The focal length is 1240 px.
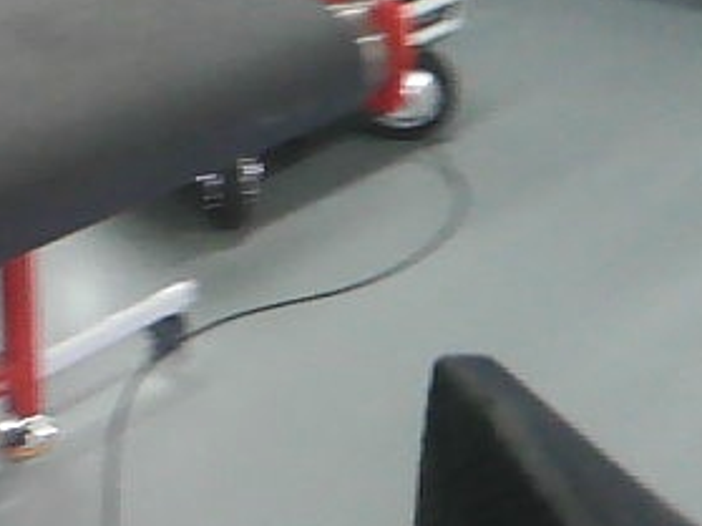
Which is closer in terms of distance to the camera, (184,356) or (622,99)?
(184,356)

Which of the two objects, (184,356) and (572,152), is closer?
(184,356)

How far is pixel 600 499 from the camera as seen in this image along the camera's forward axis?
9.7cm

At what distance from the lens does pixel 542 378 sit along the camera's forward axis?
1.867 metres

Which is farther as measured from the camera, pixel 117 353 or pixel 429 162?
pixel 429 162

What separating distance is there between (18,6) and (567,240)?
56.05 inches

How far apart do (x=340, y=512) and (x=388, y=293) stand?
520 millimetres

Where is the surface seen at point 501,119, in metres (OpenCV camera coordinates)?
(0.313, -0.300, 2.639)

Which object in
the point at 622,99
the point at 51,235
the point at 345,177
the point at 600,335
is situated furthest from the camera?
the point at 622,99

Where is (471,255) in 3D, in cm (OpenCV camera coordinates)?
(20.2, -1.5, 216.2)

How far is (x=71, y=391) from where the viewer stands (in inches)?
70.18

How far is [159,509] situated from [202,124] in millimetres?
851

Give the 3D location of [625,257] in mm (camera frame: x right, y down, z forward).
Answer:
(448, -13, 2163)

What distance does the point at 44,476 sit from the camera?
5.340 feet

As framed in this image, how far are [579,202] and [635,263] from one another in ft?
0.698

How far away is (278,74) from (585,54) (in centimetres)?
215.8

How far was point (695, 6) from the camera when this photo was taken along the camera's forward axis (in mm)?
3214

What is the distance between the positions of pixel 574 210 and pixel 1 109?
163.7 centimetres

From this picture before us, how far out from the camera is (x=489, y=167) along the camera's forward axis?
2.451m

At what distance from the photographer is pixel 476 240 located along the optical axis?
220.6 cm

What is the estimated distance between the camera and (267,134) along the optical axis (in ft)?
2.949

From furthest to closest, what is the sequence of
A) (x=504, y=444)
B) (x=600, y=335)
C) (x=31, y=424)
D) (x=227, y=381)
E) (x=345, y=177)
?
(x=345, y=177) → (x=600, y=335) → (x=227, y=381) → (x=31, y=424) → (x=504, y=444)

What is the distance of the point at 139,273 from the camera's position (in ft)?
6.847
